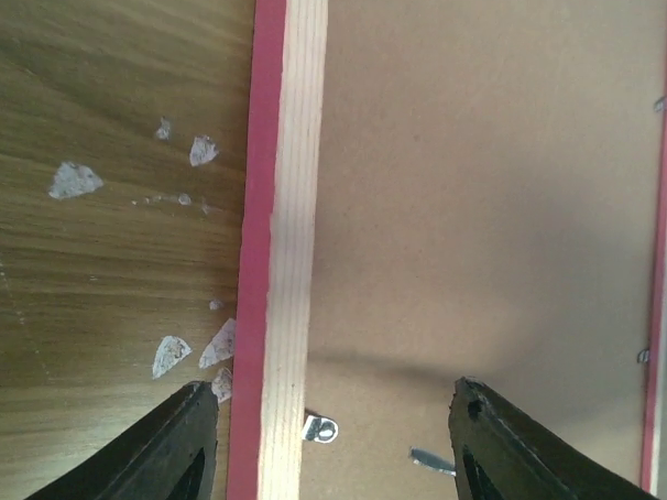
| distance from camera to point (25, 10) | 3.9 inches. |
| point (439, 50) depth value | 6.7 inches. |
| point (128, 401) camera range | 4.5 inches. |
